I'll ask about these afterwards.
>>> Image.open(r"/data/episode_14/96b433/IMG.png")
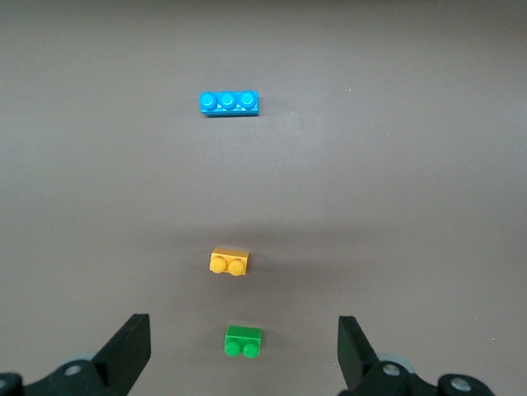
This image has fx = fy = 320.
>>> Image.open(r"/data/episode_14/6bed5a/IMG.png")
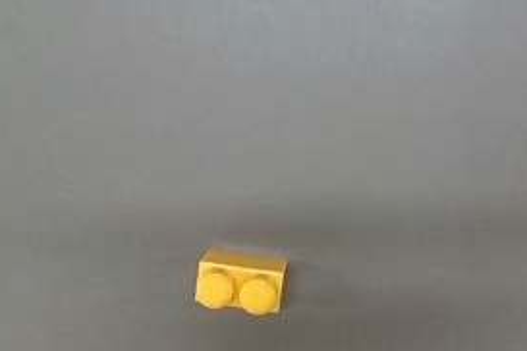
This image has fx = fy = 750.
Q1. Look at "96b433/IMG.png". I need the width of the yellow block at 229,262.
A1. Around 3.7 cm across.

